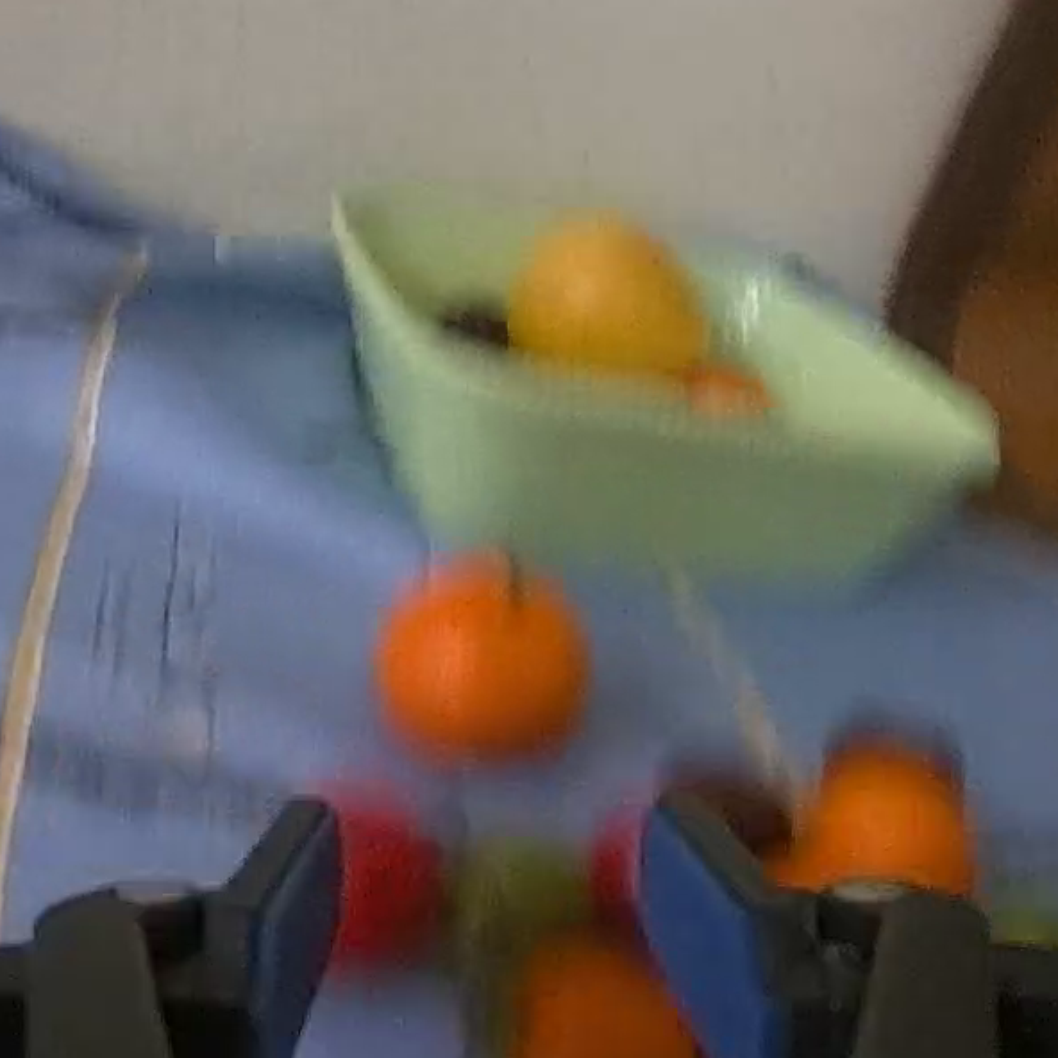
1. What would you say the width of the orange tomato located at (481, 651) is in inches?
1.6 inches
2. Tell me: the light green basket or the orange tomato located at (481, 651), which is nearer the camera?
The orange tomato
